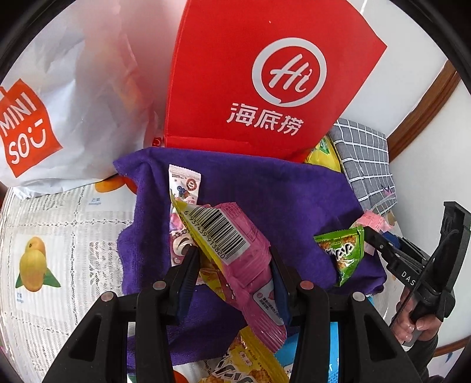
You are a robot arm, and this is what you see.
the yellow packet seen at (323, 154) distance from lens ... 28.6cm
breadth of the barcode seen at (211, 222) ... 1.7cm
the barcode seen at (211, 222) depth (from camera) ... 10.1cm
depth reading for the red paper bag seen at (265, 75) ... 13.8cm
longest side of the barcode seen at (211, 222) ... 3.7cm
